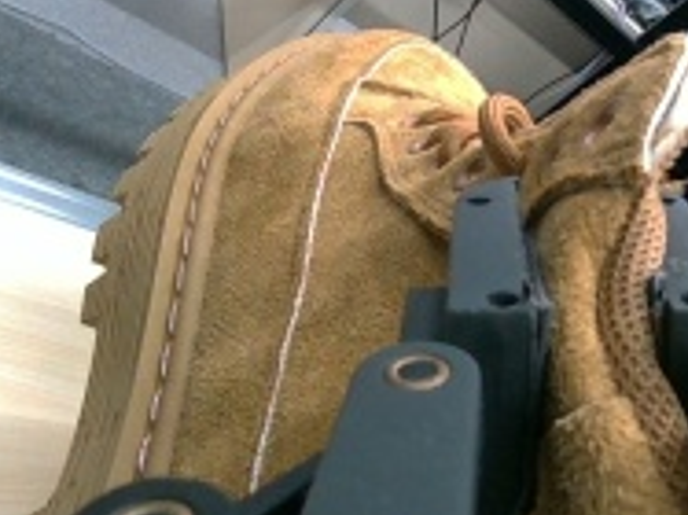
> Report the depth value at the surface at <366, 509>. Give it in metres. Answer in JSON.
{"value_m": 0.058}
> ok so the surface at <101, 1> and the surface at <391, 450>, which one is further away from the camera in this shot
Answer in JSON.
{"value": "surface at <101, 1>"}
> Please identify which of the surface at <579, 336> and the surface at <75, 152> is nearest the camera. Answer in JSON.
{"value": "surface at <579, 336>"}
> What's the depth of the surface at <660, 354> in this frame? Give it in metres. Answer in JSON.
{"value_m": 0.080}
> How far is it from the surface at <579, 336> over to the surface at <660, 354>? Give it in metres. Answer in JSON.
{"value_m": 0.009}
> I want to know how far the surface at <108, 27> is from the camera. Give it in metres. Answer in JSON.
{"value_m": 1.734}
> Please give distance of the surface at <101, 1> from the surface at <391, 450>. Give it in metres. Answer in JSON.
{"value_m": 1.863}
